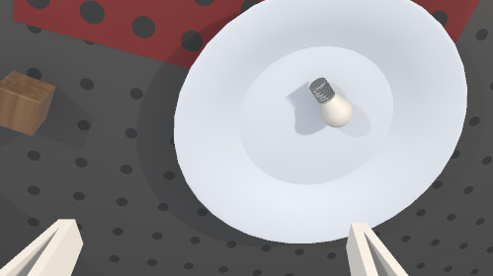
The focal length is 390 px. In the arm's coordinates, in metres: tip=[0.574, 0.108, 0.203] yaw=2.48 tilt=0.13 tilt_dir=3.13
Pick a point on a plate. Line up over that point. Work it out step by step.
Plate: at (278, 128)
Spot straight below the gripper: (213, 51)
Gap right in the image ≈ 0.042 m
Gap up in the image ≈ -0.061 m
Image right, in the arm's axes = (cos(yaw), sin(yaw)) = (cos(2.48), sin(2.48)) = (-0.789, 0.614)
Image up, in the arm's axes = (-sin(yaw), cos(yaw)) = (-0.614, -0.789)
Move = gap right × image right + gap up × image up = 0.042 × (-0.789, 0.614) + (-0.061) × (-0.614, -0.789) = (0.004, 0.074) m
Target = tip + move = (0.574, 0.108) + (0.004, 0.074) = (0.578, 0.182) m
Distance to move = √(0.004² + 0.074²) = 0.074 m
Already lined up (within 0.02 m)? 0.074 ≥ 0.02, so no
